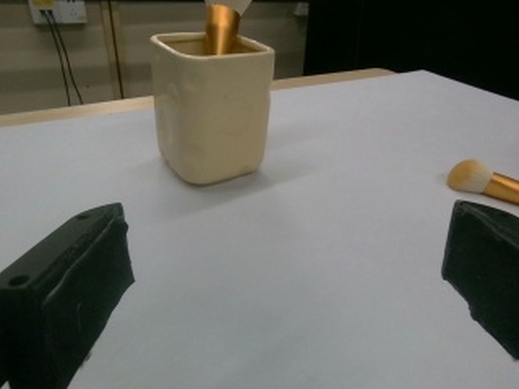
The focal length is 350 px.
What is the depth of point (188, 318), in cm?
19.5
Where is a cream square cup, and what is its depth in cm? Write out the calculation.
Position in the image: (211, 104)
Opposite edges: (212, 55), (212, 182)
Apparent span = 182 - 55 = 127 px
Actual span ~ 10.1 cm
Distance = focal length * actual span / apparent span = 350 * 10.1 / 127 = 27.8 cm
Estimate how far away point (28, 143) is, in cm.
34.3
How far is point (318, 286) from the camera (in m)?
0.22
